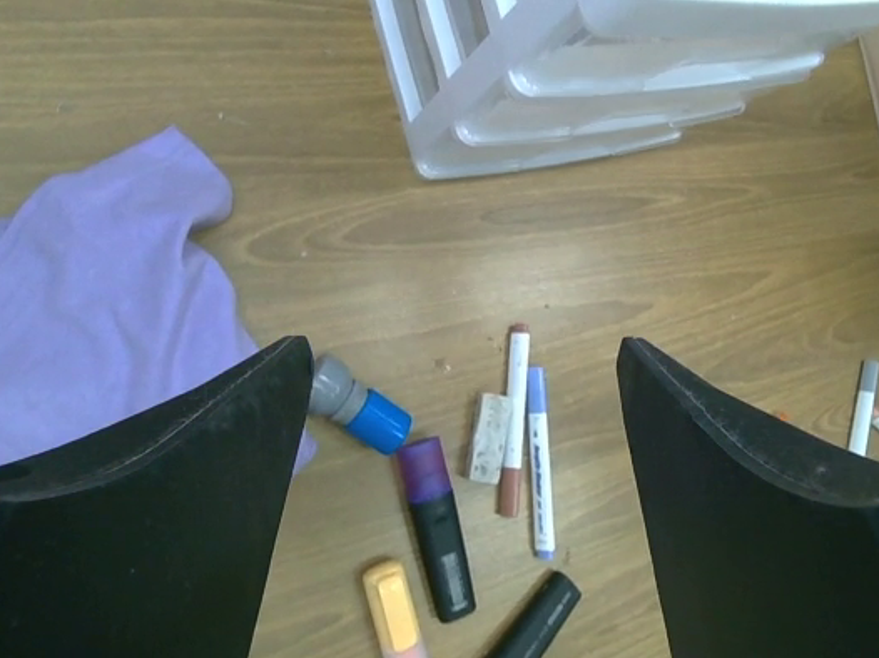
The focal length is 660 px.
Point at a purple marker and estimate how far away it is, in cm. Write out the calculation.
Position in the image: (428, 490)
Opposite edges: (416, 441), (460, 616)
Apparent size = sqrt((460 - 416)^2 + (616 - 441)^2) = 180 px
True size ≈ 10.5 cm
Depth = focal length * true size / apparent size = 660 * 10.5 / 180 = 38.5 cm
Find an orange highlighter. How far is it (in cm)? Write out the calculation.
Position in the image: (391, 607)
Opposite edges: (372, 620), (413, 609)
Apparent size = sqrt((413 - 372)^2 + (620 - 609)^2) = 42 px
True size ≈ 2.3 cm
Depth = focal length * true size / apparent size = 660 * 2.3 / 42 = 36.1 cm
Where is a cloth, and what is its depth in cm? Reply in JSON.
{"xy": [94, 314], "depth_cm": 30.7}
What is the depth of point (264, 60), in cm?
40.1
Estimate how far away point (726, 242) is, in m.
0.54
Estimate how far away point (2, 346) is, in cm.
30.0
